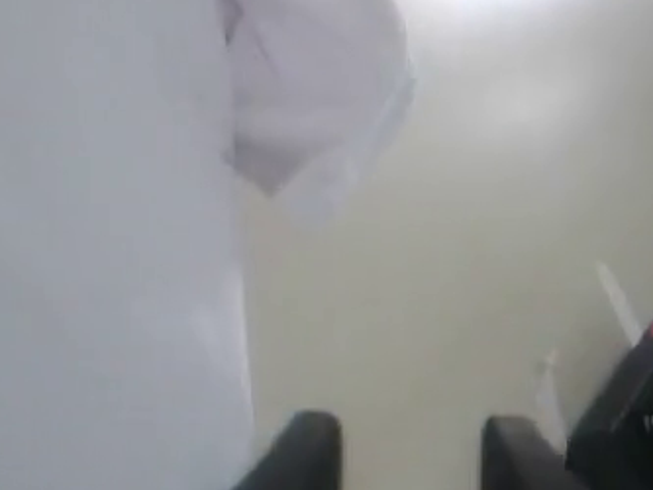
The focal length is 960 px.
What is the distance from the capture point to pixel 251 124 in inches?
14.81

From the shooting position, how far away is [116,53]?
341 mm

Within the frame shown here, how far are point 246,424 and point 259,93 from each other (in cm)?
13.2

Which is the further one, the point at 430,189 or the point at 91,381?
the point at 430,189

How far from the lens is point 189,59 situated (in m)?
0.36

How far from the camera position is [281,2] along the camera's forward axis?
0.41 meters

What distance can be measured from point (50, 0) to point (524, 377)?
270 millimetres

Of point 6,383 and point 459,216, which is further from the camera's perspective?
point 459,216

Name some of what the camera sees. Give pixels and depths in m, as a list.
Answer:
- shirt (8,234): 0.291 m

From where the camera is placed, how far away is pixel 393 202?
0.42 meters

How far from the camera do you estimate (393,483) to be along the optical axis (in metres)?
0.38

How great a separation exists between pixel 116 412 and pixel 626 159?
0.42m

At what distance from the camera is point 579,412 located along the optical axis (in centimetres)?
49.6

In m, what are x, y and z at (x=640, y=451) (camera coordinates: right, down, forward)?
(0.161, 0.107, 0.482)

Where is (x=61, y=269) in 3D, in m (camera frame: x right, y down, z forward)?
(-0.078, 0.007, 0.300)

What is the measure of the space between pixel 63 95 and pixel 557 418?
0.29 metres

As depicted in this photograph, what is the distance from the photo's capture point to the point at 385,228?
41.6 cm

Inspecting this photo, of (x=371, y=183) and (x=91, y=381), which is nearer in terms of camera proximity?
(x=91, y=381)
